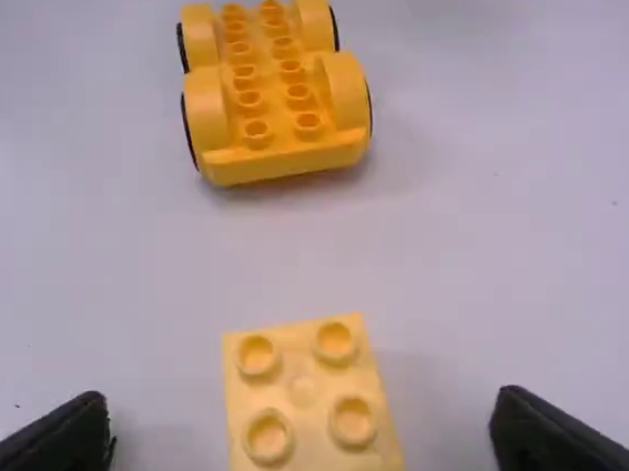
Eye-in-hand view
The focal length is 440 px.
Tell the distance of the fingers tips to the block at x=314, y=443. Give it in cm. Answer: 1.4 cm
